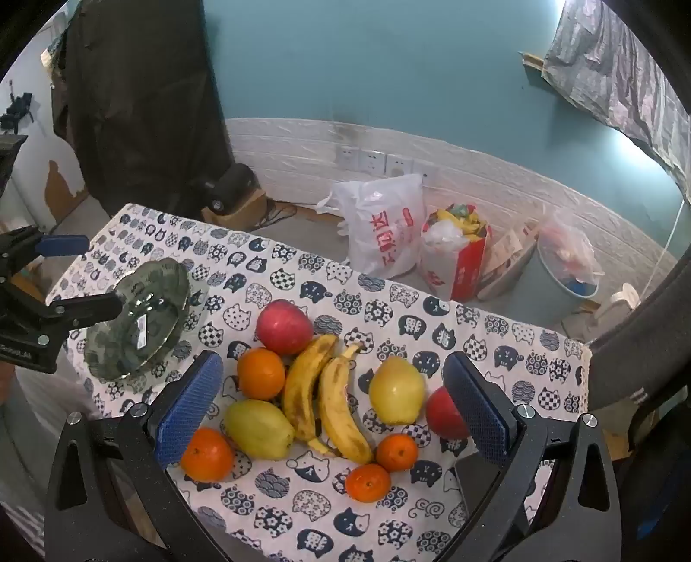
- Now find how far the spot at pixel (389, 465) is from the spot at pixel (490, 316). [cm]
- About 24.6 cm.
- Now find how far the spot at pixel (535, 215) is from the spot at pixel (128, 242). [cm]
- About 112.1 cm.
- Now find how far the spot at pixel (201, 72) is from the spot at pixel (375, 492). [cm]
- About 118.9 cm.
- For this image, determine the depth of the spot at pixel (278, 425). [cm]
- About 23.8 cm.
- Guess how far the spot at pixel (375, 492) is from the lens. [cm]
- About 20.2 cm.
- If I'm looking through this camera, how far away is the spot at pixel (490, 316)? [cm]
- About 33.8 cm.
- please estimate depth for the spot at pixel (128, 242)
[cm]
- About 52.5 cm.
